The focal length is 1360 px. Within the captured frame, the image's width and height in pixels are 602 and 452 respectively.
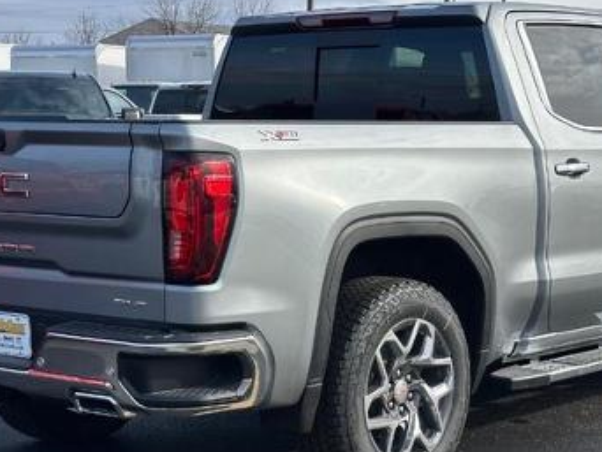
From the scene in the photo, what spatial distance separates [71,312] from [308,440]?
103cm

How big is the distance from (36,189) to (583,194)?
2481 millimetres

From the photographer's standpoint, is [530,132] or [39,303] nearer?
[39,303]

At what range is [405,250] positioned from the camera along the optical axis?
555 centimetres

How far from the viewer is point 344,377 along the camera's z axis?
502 cm

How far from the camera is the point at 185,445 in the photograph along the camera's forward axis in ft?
20.9

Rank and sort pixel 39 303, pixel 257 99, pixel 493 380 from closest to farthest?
pixel 39 303 < pixel 493 380 < pixel 257 99

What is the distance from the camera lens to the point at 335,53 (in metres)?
6.54

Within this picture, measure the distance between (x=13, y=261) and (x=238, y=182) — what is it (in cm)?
99

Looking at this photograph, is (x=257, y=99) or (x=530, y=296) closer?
(x=530, y=296)

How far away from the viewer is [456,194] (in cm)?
542

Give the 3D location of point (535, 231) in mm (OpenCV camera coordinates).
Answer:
(1010, 23, 5806)

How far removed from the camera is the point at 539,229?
5.83 meters

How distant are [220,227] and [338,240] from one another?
1.83ft

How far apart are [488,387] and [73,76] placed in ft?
39.4

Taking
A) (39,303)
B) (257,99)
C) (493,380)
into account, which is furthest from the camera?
(257,99)

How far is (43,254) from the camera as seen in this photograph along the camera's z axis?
16.2 ft

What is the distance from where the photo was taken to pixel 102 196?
4.72m

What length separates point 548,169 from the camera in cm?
585

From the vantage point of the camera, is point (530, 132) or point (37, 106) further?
point (37, 106)

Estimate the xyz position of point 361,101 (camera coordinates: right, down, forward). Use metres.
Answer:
(0.29, -0.59, 6.43)

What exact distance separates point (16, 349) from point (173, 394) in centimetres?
72

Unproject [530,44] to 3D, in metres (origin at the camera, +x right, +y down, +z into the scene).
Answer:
(1.05, -0.83, 6.16)
